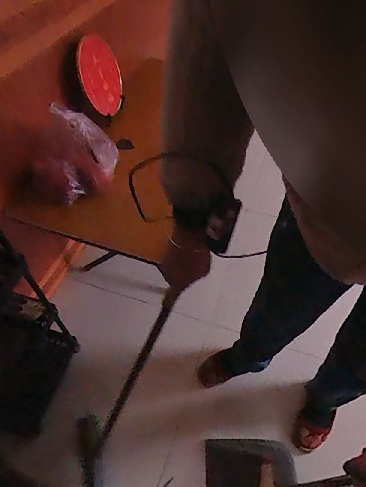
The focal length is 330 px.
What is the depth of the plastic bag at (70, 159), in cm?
85.3
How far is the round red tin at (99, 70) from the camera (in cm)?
107.4
